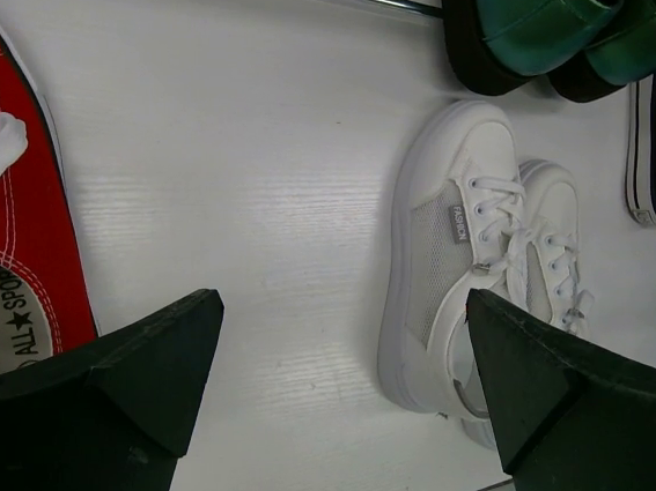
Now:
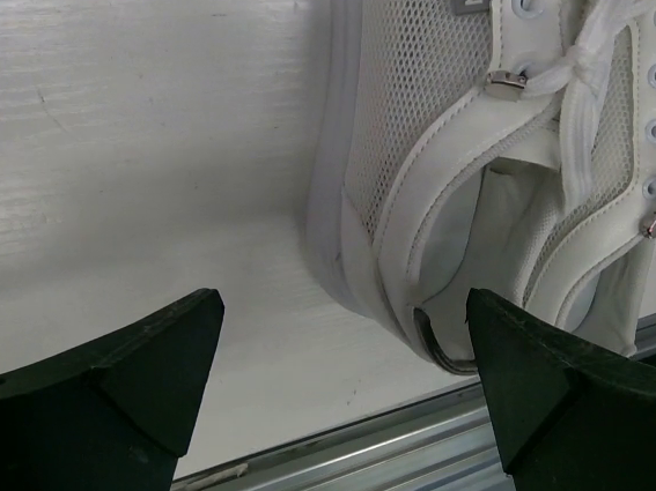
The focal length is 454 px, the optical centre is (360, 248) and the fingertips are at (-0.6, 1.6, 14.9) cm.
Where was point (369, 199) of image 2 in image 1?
[422, 327]
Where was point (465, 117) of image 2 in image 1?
[465, 284]
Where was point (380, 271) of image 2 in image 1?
[432, 364]
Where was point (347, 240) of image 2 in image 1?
[410, 353]
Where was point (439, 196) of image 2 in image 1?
[458, 320]
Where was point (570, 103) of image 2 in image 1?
[510, 275]
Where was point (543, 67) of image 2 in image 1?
[495, 261]
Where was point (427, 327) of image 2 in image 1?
[460, 395]
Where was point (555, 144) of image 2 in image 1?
[508, 296]
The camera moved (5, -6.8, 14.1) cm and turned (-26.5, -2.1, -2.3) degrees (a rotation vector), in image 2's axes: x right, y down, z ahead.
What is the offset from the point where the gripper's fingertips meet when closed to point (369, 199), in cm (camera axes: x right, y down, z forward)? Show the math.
Same point in image 1: (422, 327)
Lens distortion: small
Without the rotation = (422, 327) rotated by (26.5, 2.1, 2.3) degrees = (442, 115)
Disparity in y = 115 - 199 = -84 px
Pixels from centre = 115 - 248 = -133 px
Depth = (focal length * move down - pixels from centre * move ahead) / disparity = (454 * (-6.8) - (-133) * 14.1) / (-84) = (-3087.2 - (-1875.3)) / (-84) = -1211.9 / (-84) = 14.4 cm
Right of the camera = (x - centre x) * depth / focal length = (369 - 360) * 14.4 / 454 = 0.3 cm
Down from the camera = (y - centre y) * depth / focal length = (199 - 248) * 14.4 / 454 = -1.6 cm
Offset = (right, down, depth) - fingertips = (0.3, -1.6, 14.4) - (-0.6, 1.6, 14.9) = (0.9, -3.2, -0.5) cm
Would closing now pinch that exact spot? no
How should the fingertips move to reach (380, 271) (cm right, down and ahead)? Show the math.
Same point in image 1: (432, 364)
Lens distortion: small
Without the rotation = (432, 364) rotated by (26.5, 2.1, 2.3) degrees = (448, 153)
Disparity in y = 153 - 271 = -118 px
Pixels from centre = 153 - 248 = -95 px
Depth = (focal length * move down - pixels from centre * move ahead) / disparity = (454 * (-6.8) - (-95) * 14.1) / (-118) = (-3087.2 - (-1339.5)) / (-118) = -1747.7 / (-118) = 14.8 cm
Right of the camera = (x - centre x) * depth / focal length = (380 - 360) * 14.8 / 454 = 0.7 cm
Down from the camera = (y - centre y) * depth / focal length = (271 - 248) * 14.8 / 454 = 0.7 cm
Offset = (right, down, depth) - fingertips = (0.7, 0.7, 14.8) - (-0.6, 1.6, 14.9) = (1.3, -0.9, -0.1) cm
Would closing now pinch that exact spot? maybe
